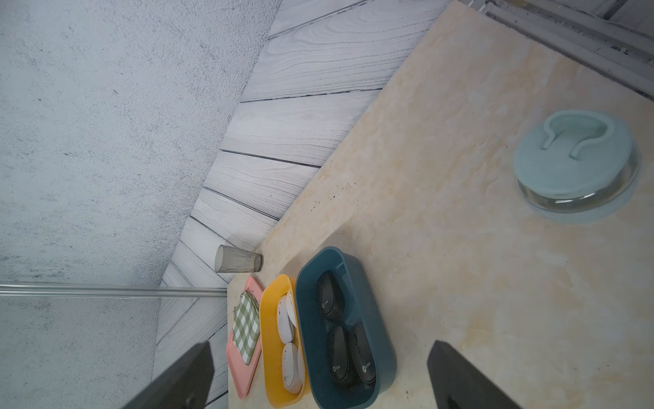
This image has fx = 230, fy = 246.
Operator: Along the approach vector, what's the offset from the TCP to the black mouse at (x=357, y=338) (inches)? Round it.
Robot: Approximately 8 in
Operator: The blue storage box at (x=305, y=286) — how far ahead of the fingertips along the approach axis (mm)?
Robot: Approximately 322 mm
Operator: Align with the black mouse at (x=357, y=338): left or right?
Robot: Right
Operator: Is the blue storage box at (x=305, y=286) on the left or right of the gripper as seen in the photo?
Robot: Left
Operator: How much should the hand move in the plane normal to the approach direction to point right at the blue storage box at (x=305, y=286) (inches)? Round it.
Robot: Left: 2 in, down: 10 in
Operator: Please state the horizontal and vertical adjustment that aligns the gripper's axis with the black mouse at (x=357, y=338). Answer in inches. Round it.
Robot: Right: 2 in, down: 10 in
